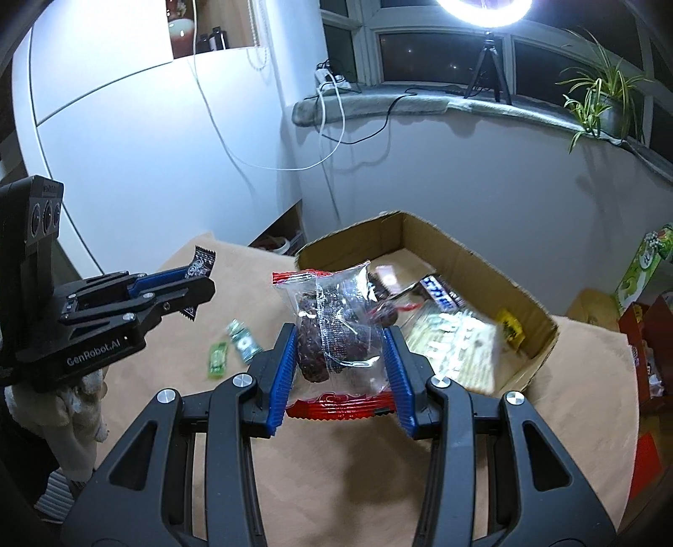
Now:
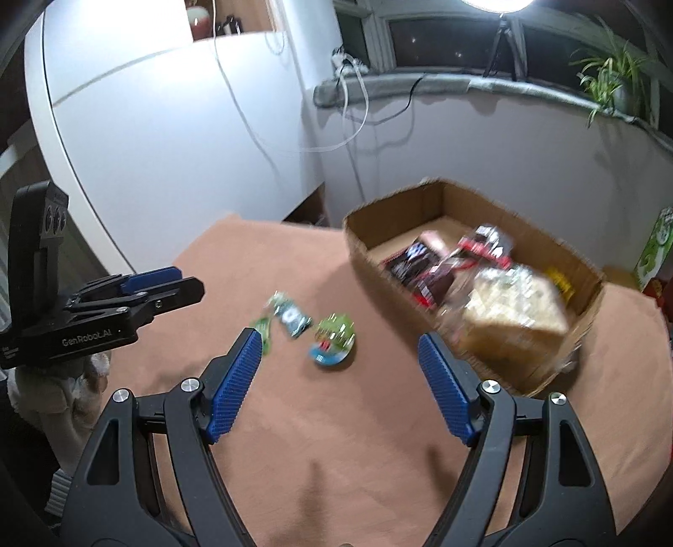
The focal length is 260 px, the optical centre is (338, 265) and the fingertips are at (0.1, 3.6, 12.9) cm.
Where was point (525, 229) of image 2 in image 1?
[480, 269]
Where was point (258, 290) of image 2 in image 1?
[222, 314]
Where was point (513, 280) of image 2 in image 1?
[455, 327]
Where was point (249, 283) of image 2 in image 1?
[215, 306]
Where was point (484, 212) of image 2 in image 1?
[442, 248]
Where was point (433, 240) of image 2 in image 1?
[385, 275]
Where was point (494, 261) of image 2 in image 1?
[440, 304]
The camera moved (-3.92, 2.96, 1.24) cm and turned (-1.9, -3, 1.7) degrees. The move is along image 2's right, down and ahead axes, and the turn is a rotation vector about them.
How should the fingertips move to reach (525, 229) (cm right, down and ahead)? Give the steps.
Match in image 1: (480, 269)
Lens distortion: too large to triangulate
Depth by eye: about 23.3 cm
Right of the camera: about 20.8 cm
Down from the camera: about -3.9 cm
From the fingertips = (right, down, depth) - fingertips = (20.8, -3.9, 23.3) - (0.1, 3.6, 12.9) = (20.7, -7.5, 10.4) cm
Is that point where the fingertips would close? no
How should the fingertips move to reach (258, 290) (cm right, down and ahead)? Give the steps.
Match in image 1: (222, 314)
Lens distortion: too large to triangulate
Depth by eye: about 32.0 cm
Right of the camera: about -10.1 cm
Down from the camera: about 3.2 cm
From the fingertips = (right, down, depth) - fingertips = (-10.1, 3.2, 32.0) - (0.1, 3.6, 12.9) = (-10.2, -0.4, 19.1) cm
Is that point where the fingertips would close? no
